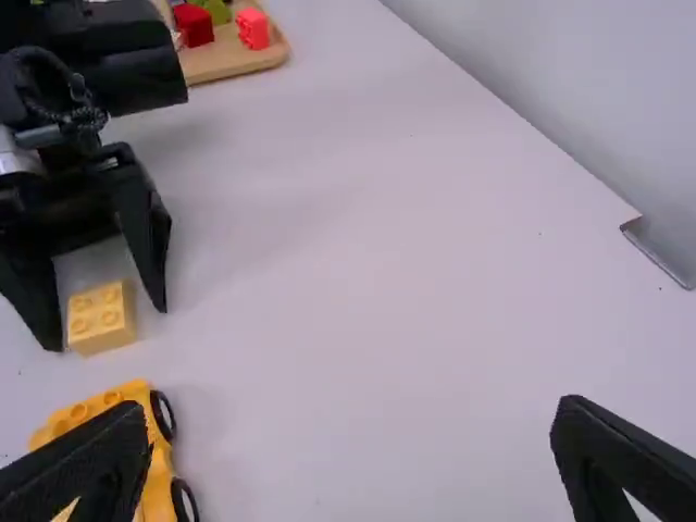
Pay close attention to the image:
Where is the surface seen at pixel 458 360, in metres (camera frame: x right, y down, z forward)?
(0.066, 0.057, 0.257)

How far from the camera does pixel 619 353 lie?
0.854ft

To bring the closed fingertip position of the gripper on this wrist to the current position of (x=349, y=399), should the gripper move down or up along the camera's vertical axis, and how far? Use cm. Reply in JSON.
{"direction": "down", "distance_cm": 4.1}

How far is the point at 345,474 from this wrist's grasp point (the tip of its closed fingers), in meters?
0.144

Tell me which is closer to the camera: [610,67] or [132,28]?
[132,28]

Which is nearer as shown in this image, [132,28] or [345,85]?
[132,28]

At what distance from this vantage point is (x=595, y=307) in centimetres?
28.1

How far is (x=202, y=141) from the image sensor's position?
0.382 meters

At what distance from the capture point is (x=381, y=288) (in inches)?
11.36

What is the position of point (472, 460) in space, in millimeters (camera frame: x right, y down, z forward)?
(65, 102, 223)

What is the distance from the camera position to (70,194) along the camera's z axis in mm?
249

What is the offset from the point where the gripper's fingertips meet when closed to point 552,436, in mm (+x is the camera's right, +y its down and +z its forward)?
(45, 4, 1)

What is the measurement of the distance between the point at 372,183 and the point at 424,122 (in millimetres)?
100

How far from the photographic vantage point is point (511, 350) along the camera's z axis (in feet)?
0.857

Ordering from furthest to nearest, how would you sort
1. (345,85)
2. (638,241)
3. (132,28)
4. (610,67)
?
(345,85) → (610,67) → (638,241) → (132,28)

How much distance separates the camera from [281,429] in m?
0.233

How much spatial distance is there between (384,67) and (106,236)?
326mm

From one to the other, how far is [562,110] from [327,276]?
28.0 cm

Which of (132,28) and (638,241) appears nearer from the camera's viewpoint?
(132,28)

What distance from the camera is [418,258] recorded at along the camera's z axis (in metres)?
0.304

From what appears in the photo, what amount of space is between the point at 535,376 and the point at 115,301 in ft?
0.840

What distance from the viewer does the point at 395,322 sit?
273 millimetres

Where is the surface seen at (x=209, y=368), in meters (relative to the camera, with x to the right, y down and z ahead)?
(-0.083, 0.061, 0.254)

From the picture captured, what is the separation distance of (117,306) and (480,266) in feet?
0.777

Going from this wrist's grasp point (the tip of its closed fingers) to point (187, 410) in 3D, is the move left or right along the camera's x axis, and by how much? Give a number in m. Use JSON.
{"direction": "left", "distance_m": 0.092}

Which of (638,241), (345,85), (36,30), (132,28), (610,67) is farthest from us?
(345,85)

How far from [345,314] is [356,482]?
99mm
